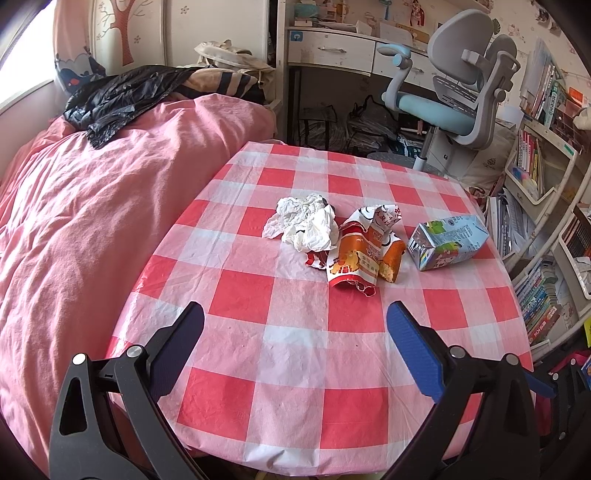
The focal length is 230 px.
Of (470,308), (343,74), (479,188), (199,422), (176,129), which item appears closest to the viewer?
(199,422)

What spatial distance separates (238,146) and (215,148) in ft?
0.204

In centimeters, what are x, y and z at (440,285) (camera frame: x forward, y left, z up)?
(23.2, -17.8, -5.5)

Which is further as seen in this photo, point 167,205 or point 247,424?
point 167,205

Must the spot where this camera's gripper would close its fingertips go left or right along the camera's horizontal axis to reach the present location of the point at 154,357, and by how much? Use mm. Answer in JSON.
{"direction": "left", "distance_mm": 51}

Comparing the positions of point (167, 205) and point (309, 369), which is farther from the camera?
point (167, 205)

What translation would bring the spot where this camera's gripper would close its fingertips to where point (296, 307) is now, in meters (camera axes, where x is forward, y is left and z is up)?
(0.079, -0.002, -0.029)

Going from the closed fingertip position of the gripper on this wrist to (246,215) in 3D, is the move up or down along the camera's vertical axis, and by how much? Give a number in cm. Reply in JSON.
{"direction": "up", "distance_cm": 6.7}

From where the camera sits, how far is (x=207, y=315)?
195 millimetres

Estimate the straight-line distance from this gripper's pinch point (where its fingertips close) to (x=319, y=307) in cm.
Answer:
9.0

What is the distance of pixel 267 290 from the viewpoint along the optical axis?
0.222 m

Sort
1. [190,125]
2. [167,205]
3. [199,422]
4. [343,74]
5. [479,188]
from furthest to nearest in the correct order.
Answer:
[343,74]
[479,188]
[190,125]
[167,205]
[199,422]

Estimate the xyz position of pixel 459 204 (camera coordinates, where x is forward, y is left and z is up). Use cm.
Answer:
(35.3, -32.0, 7.0)

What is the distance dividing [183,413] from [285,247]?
8.04 inches

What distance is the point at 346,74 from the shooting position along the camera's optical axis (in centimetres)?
122.7

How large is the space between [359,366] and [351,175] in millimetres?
315

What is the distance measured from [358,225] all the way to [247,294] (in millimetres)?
144

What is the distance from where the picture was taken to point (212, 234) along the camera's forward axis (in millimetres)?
268

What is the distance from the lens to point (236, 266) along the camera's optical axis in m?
0.238

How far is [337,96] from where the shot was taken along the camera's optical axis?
1.357 metres

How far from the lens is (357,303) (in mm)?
216

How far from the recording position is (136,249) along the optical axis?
0.752 ft

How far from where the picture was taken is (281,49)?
753 mm

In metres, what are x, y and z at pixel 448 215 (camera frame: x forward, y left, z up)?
(0.327, -0.268, 0.042)

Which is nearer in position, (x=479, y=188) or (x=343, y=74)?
(x=479, y=188)

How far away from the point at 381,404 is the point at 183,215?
0.317 m

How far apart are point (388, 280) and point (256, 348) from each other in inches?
6.06
